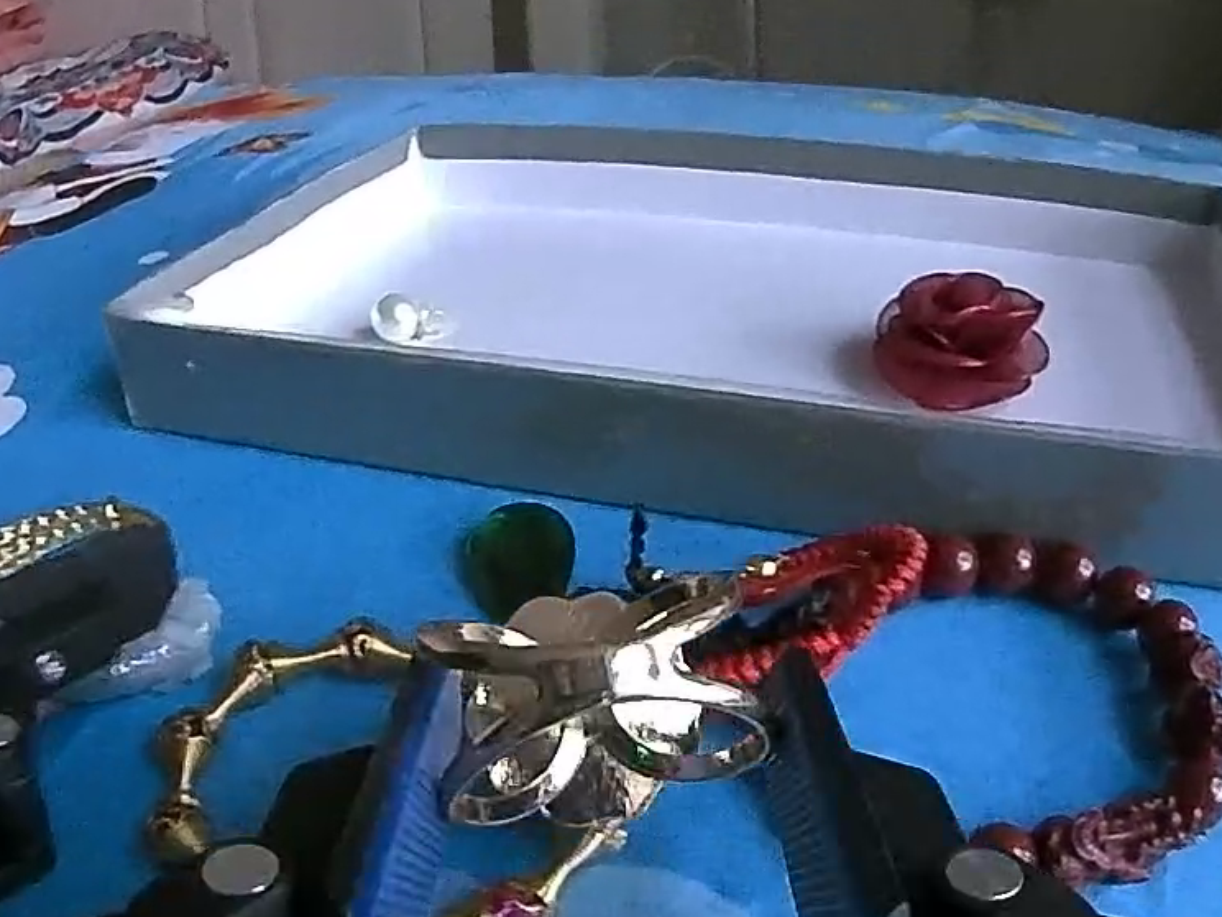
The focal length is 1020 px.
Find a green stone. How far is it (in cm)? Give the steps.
Pixel: (514, 552)
Endpoints: (461, 579), (572, 533)
Span in the image = sqrt((572 - 461)^2 + (579 - 533)^2) = 120 px
Actual span: about 2.3 cm
Depth = focal length * actual span / span in the image = 1020 * 2.3 / 120 = 19.6 cm
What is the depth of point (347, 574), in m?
0.195
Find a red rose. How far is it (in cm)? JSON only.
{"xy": [961, 337], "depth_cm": 22.6}
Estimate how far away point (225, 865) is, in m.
0.076
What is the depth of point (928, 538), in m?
0.181
